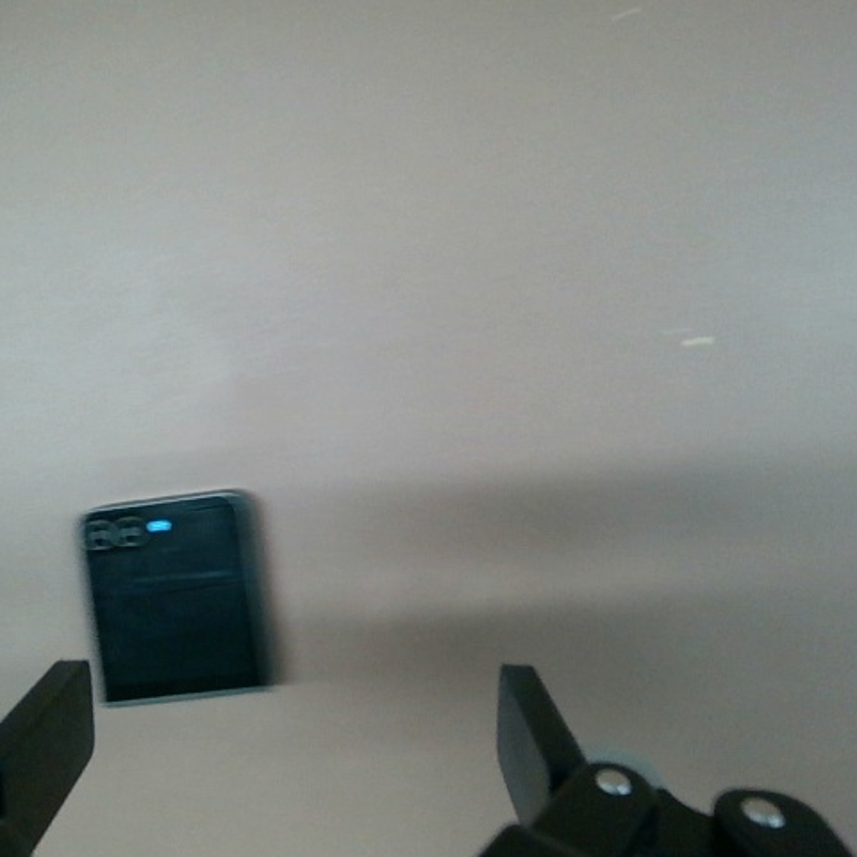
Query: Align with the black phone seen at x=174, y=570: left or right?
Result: left
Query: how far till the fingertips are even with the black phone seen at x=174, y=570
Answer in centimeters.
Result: 13.1
